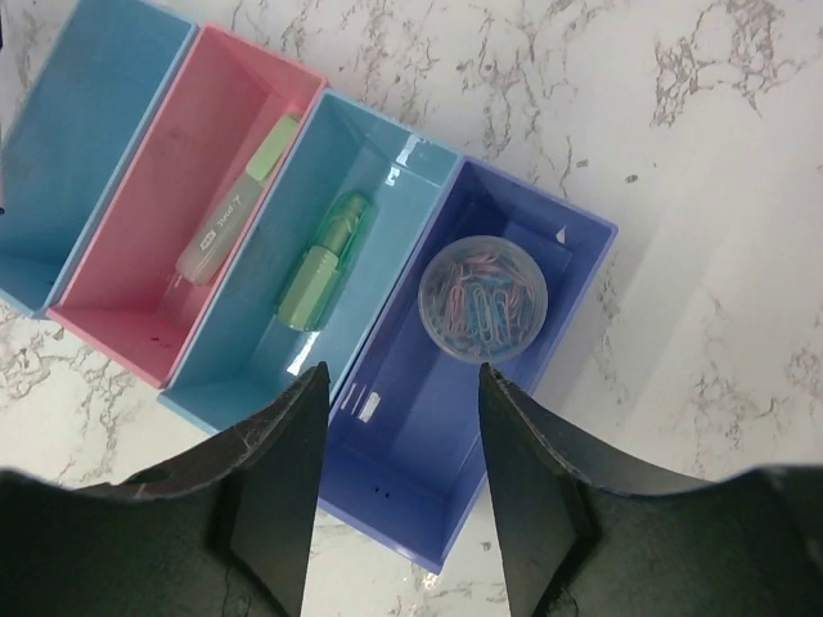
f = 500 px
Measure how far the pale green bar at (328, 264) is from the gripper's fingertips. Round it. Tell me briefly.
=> Right now, the pale green bar at (328, 264) is 15cm from the gripper tips.
